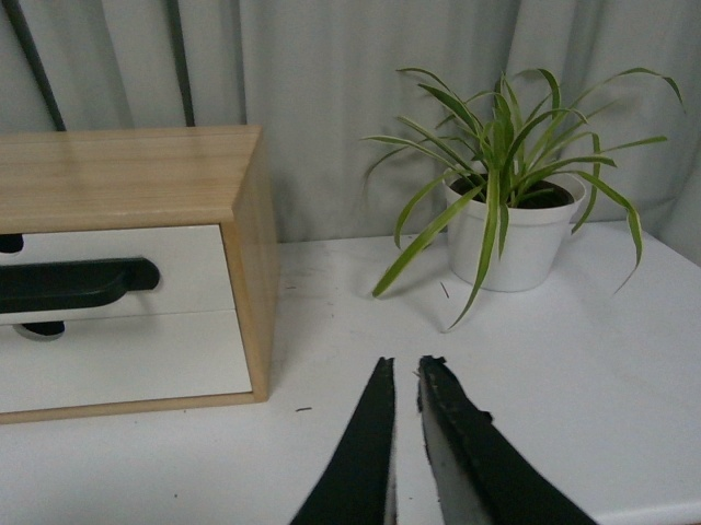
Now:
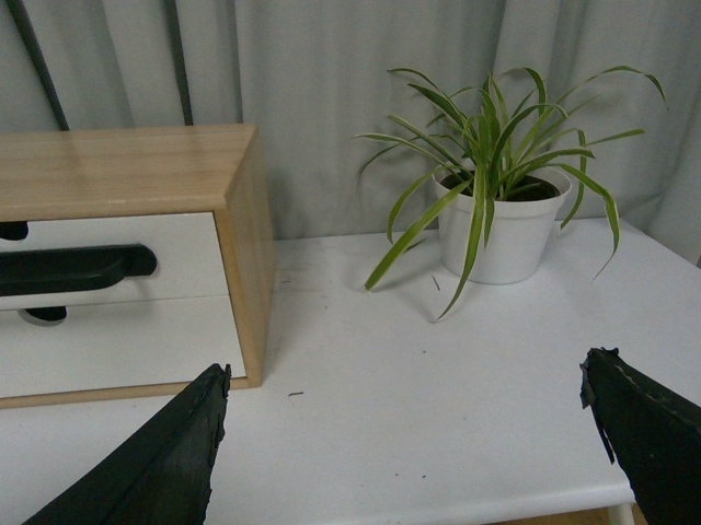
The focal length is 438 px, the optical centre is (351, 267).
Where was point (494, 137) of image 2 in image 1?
[508, 141]
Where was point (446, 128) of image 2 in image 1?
[456, 130]
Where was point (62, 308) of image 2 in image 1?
[60, 323]
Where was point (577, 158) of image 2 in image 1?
[593, 164]
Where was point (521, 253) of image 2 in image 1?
[533, 260]
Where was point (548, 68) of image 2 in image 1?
[562, 69]
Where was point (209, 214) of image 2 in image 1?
[216, 227]
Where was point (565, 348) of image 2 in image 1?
[580, 361]
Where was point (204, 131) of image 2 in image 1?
[207, 133]
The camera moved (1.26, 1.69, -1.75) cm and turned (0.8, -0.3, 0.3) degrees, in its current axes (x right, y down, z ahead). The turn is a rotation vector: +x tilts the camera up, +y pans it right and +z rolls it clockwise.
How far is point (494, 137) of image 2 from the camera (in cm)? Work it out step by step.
In image 1: (508, 141)
Lens distortion: small
Corrected for the turn = (508, 141) rotated by (-0.8, 0.3, -0.3) degrees = (509, 147)
Disparity in x = 509 − 494 = 15 px
Pixels from centre = 509 − 351 = 158 px
Depth = (focal length × move right − pixels from centre × move ahead) / disparity = (438 × 1.26 − 158 × (-1.75)) / 15 = (551.88 − (-276.5)) / 15 = 828.38 / 15 = 55.2 cm
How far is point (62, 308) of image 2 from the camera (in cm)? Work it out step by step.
In image 1: (60, 323)
Lens distortion: small
Corrected for the turn = (60, 323) rotated by (-0.8, 0.3, -0.3) degrees = (63, 331)
Disparity in y = 331 − 308 = 23 px
Pixels from centre = 331 − 267 = 64 px
Depth = (focal length × move down − pixels from centre × move ahead) / disparity = (438 × 1.69 − 64 × (-1.75)) / 23 = (740.22 − (-112)) / 23 = 852.22 / 23 = 37.1 cm
